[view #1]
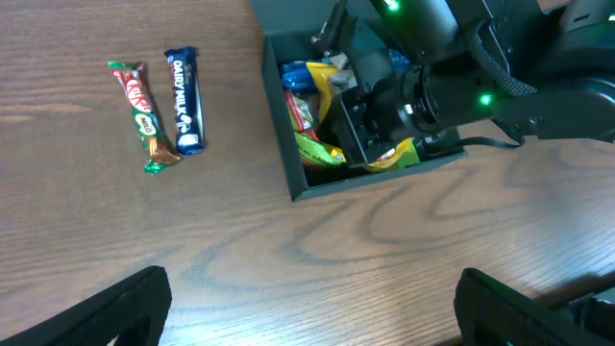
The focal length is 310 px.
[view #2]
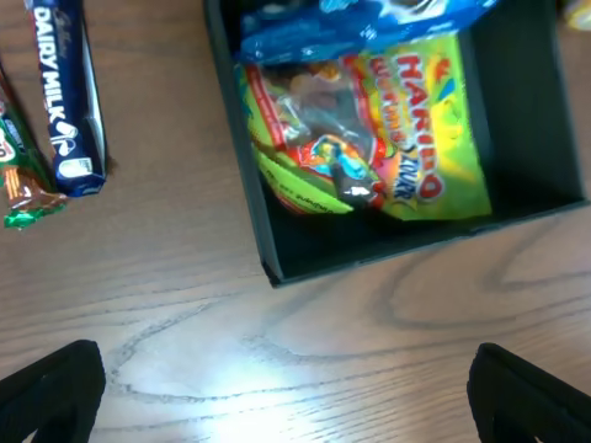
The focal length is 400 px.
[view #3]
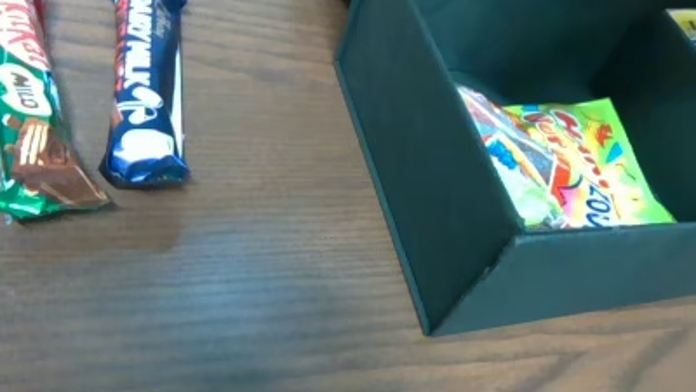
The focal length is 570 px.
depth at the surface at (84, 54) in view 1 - 0.380 m
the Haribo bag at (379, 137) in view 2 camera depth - 0.275 m
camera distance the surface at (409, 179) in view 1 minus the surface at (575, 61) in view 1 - 0.275 m
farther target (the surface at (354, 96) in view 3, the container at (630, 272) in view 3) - the surface at (354, 96) in view 3
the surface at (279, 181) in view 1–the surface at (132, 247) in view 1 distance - 0.180 m
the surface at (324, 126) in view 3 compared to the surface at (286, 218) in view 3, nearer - the surface at (286, 218) in view 3
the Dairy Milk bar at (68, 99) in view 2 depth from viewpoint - 0.247 m
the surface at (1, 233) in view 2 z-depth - 0.266 m
